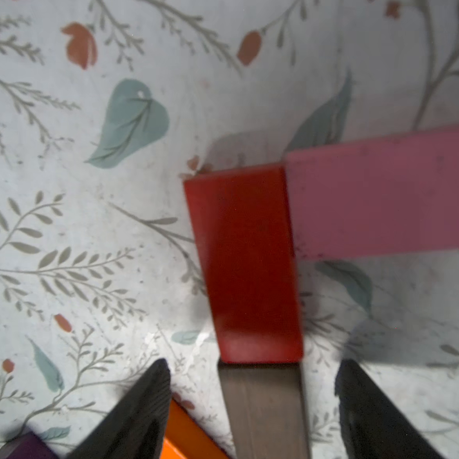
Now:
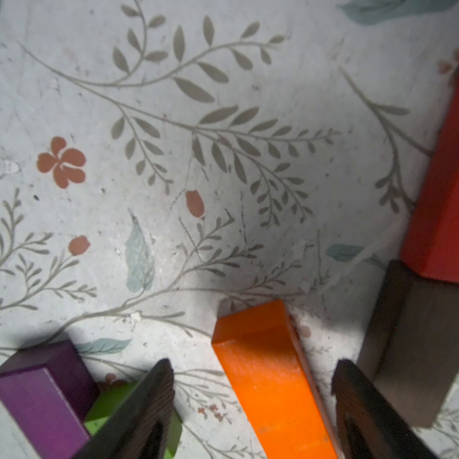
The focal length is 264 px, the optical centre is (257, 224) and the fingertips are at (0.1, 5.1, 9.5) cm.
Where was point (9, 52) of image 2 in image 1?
out of view
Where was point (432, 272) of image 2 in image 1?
[235, 358]
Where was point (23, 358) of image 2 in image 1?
[5, 450]
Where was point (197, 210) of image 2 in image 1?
[67, 327]
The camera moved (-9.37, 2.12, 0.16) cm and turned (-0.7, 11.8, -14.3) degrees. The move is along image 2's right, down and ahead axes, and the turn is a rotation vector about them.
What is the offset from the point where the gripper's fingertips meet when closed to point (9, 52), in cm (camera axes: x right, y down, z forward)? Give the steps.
In image 1: out of view, so can't triangulate
Depth ≈ 8.3 cm
Right of the camera ≈ -7.8 cm
Down from the camera ≈ -5.0 cm
From the fingertips = (right, down, depth) - fingertips = (-7.8, -5.0, 8.3) - (0.1, 5.1, 9.5) = (-7.9, -10.1, -1.2) cm
If I closed now, would that point be between the fingertips? no
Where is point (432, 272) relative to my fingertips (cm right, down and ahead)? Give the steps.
In image 1: (235, 358)
Lens distortion: small
With the camera's turn undone = (235, 358) rotated by (0.7, -11.8, 14.3) degrees = (145, 344)
Parallax in x = 145 - 432 = -287 px
Pixels from centre = 145 - 257 = -112 px
Depth = (focal length × move right - pixels from centre × move ahead) / parallax = (264 × (-9.37) - (-112) × 0.16) / (-287) = (-2473.68 - (-17.92)) / (-287) = -2455.76 / (-287) = 8.6 cm
Right of the camera = (x - centre x) × depth / focal length = (432 - 257) × 8.6 / 264 = 5.7 cm
Down from the camera = (y - centre y) × depth / focal length = (272 - 224) × 8.6 / 264 = 1.6 cm
From the fingertips = (right, down, depth) - fingertips = (5.7, 1.6, 8.6) - (0.1, 5.1, 9.5) = (5.6, -3.5, -0.9) cm
If I closed now, would that point be between the fingertips? no
